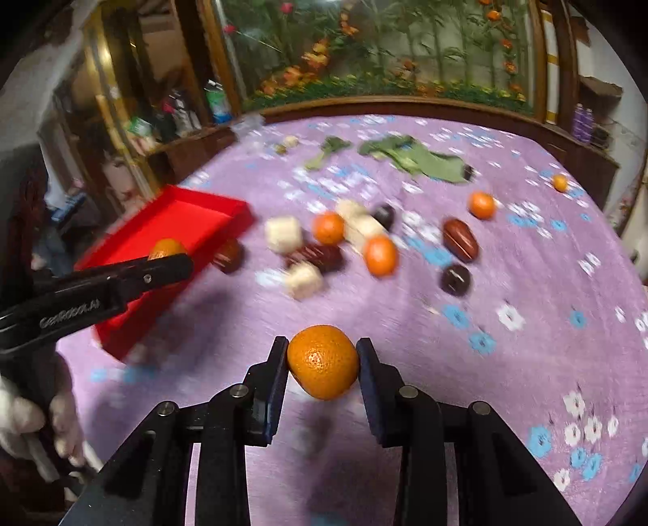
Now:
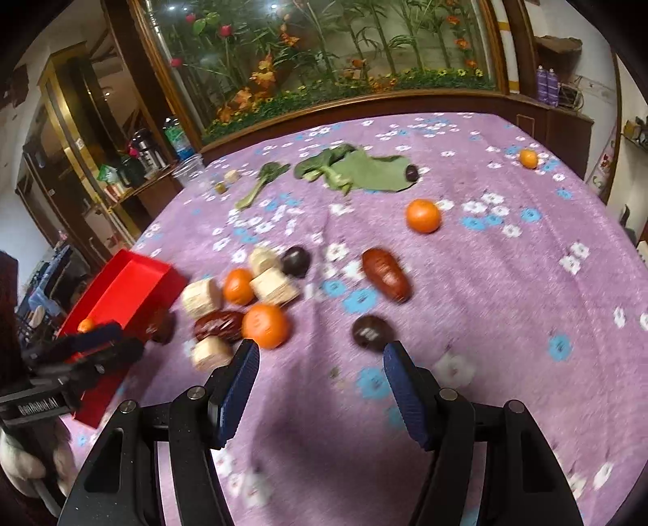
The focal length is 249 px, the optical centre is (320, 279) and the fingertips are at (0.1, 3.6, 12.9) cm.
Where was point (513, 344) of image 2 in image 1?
[548, 309]
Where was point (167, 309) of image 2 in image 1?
[237, 241]
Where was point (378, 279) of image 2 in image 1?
[456, 242]
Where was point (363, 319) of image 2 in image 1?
[451, 265]
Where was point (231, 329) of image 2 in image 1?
[326, 261]
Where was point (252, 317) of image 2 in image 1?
[371, 247]
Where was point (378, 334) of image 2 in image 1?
[462, 280]
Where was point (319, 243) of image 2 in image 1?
[400, 208]
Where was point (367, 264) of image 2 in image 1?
[448, 228]
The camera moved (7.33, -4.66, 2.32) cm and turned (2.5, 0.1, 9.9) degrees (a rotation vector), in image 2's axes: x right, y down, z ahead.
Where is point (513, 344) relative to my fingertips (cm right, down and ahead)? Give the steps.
Match in image 1: (548, 309)
Lens distortion: too large to triangulate
Depth ≈ 12.6 cm
Right of the camera ≈ 13.1 cm
Down from the camera ≈ 4.4 cm
Offset = (right, down, depth) - fingertips = (13.1, 4.4, 12.6) - (0.1, 3.6, 12.9) = (13.0, 0.8, -0.3) cm
Between the fingers? no
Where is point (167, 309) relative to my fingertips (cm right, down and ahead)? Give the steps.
Match in image 1: (237, 241)
Lens distortion: too large to triangulate
Depth ≈ 23.2 cm
Right of the camera ≈ -16.5 cm
Down from the camera ≈ 3.3 cm
Offset = (right, down, depth) - fingertips = (-16.5, 3.3, 23.2) - (0.1, 3.6, 12.9) = (-16.6, -0.3, 10.3) cm
Between the fingers? no
